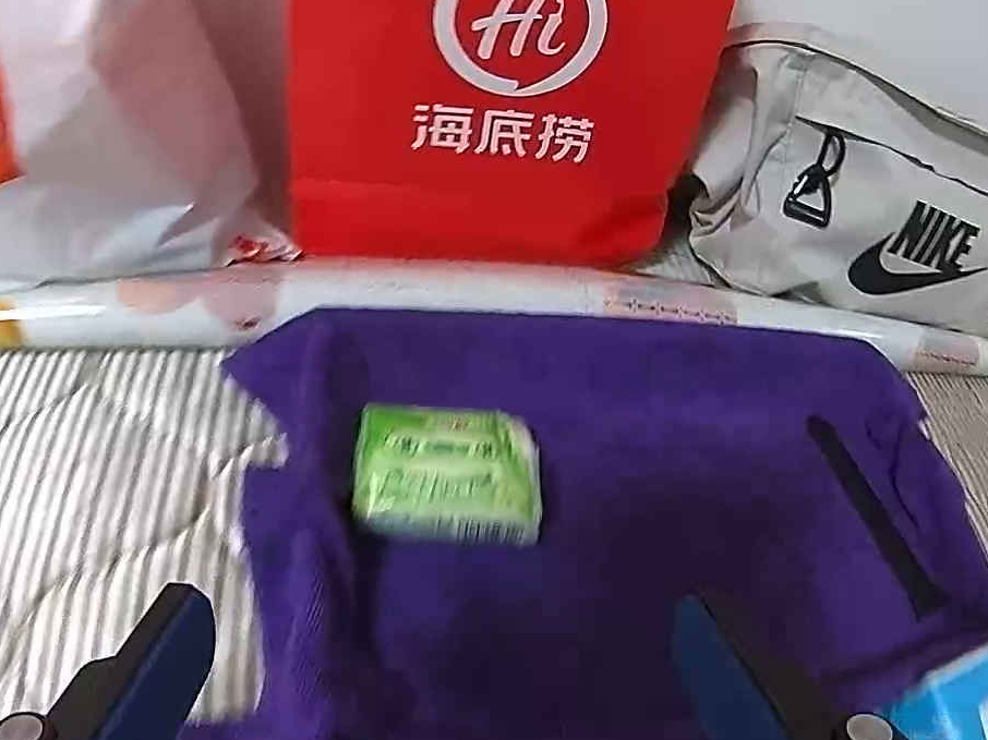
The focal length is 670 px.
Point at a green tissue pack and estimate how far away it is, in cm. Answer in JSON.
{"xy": [447, 472], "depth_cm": 26.4}
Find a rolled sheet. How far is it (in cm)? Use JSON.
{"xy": [74, 323], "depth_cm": 29.9}
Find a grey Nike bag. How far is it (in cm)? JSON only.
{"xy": [870, 225], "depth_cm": 35.5}
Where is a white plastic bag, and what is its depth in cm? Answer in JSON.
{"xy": [20, 72], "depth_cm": 21.1}
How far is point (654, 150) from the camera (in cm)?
34.6
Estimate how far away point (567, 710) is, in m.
0.232
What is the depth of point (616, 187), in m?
0.363
